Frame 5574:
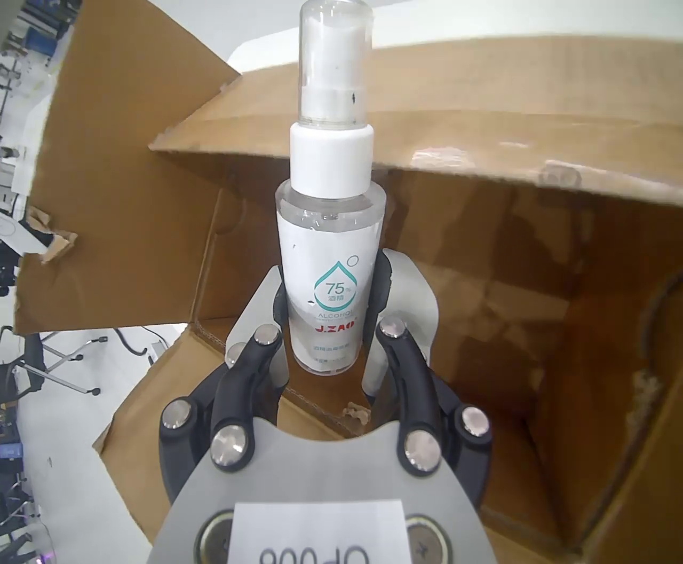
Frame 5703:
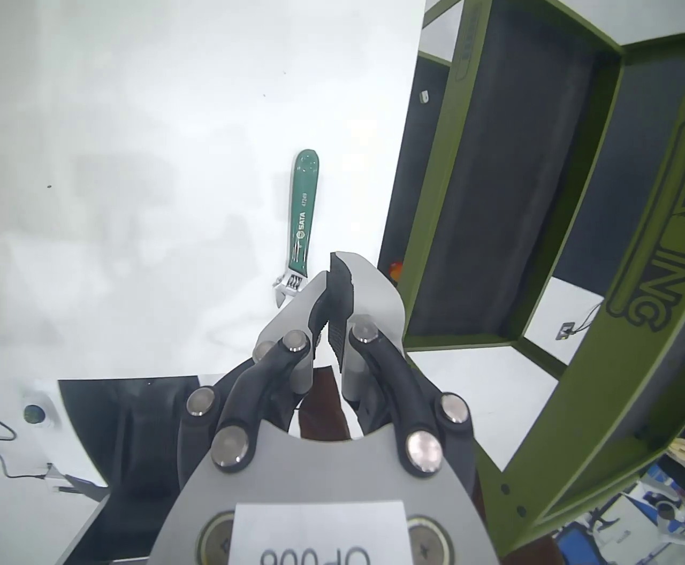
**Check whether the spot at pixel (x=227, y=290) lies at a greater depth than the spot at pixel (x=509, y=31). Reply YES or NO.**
NO

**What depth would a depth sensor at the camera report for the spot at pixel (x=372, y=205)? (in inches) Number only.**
9.9

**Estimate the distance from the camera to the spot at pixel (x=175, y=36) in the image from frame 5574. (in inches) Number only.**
6.6

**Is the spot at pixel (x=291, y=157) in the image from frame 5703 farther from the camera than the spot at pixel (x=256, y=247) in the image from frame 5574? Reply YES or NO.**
NO

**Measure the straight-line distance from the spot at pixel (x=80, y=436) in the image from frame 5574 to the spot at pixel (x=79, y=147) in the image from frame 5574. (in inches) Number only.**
133.5

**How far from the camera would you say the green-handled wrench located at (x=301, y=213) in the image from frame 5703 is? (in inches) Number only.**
9.1

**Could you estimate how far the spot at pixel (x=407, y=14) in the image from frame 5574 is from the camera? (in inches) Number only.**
12.4

